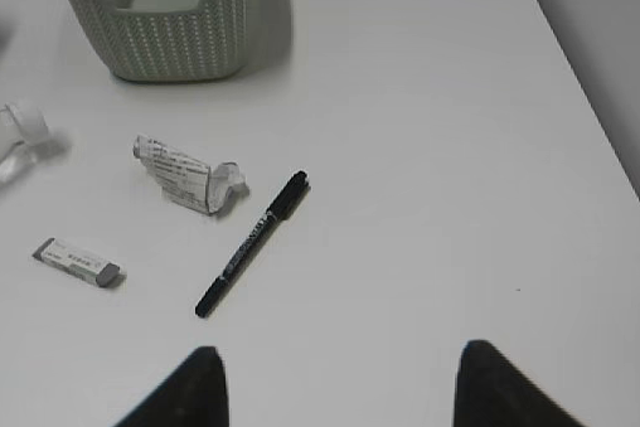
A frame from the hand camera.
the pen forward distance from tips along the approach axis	288 millimeters
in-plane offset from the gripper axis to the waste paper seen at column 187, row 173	102 millimeters to the left and 45 millimeters down
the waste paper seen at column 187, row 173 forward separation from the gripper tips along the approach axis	314 millimeters
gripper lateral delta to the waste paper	102 millimeters to the left
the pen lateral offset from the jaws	59 millimeters to the left
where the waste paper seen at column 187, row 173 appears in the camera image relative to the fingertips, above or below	above
